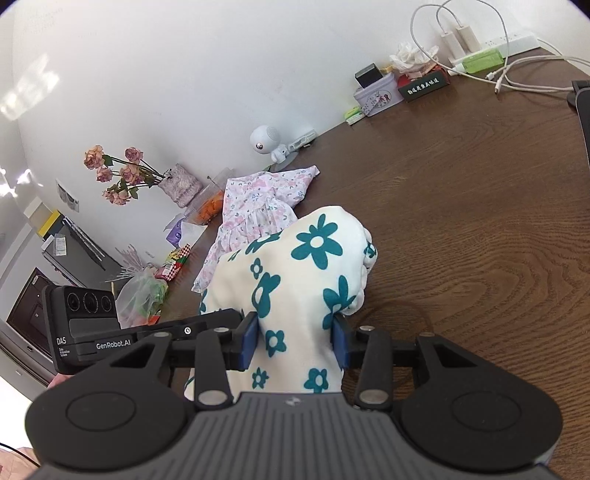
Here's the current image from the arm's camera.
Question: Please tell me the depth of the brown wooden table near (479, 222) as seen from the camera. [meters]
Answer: Somewhere near 0.204 m.

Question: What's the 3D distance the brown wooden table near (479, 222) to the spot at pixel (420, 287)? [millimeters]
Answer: It's about 81 mm.

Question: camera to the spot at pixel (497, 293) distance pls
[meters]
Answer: 0.156 m from the camera.

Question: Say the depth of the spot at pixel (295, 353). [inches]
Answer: The spot at pixel (295, 353) sits about 4.7 in away.

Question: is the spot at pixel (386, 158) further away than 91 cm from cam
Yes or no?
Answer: no

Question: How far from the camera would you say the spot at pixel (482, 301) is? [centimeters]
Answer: I'd estimate 16.3 cm.

